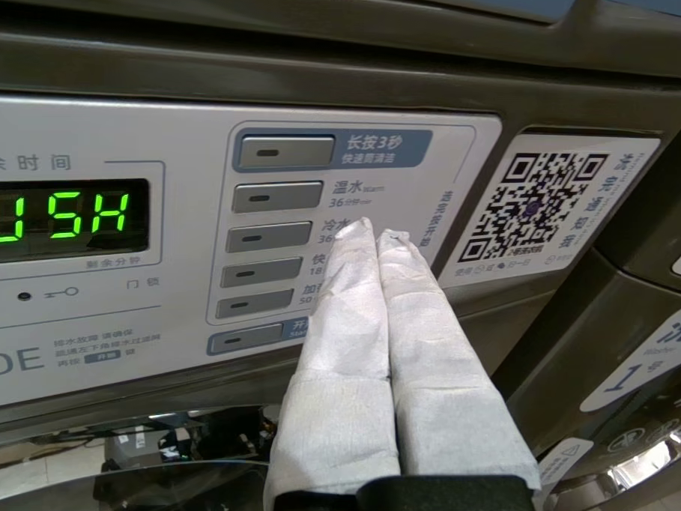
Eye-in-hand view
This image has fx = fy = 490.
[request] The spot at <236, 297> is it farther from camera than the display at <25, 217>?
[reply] Yep
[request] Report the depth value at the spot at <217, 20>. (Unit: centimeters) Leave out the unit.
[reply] 10.4
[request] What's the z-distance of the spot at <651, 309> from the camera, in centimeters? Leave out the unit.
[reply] 36.1
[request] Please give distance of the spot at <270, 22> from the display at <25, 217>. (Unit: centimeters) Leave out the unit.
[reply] 7.2
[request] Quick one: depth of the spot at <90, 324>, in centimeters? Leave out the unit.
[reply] 14.5
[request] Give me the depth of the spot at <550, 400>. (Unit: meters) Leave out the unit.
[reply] 0.440
